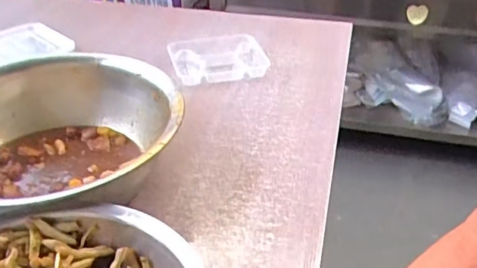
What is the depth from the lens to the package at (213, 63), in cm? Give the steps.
Opposite edges: (172, 64), (266, 54)
True size across the view ≈ 21.9 cm
Size in the image = sqrt((266 - 172)^2 + (64 - 54)^2) = 95 px
Focal length ≈ 510 px
Depth = focal length * true size / size in the image = 510 * 21.9 / 95 = 117.6 cm
